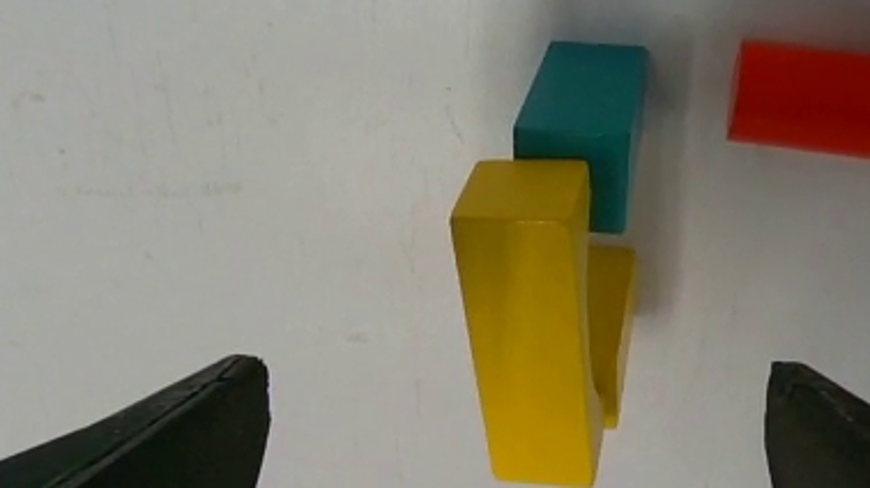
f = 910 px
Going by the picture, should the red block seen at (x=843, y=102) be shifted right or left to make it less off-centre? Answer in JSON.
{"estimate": "left"}
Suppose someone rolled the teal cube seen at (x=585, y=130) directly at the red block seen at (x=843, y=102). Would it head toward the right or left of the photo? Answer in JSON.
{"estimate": "right"}
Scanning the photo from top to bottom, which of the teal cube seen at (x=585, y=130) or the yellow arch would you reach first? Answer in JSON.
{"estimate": "the teal cube"}
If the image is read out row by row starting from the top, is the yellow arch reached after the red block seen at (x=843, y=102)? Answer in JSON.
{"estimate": "yes"}
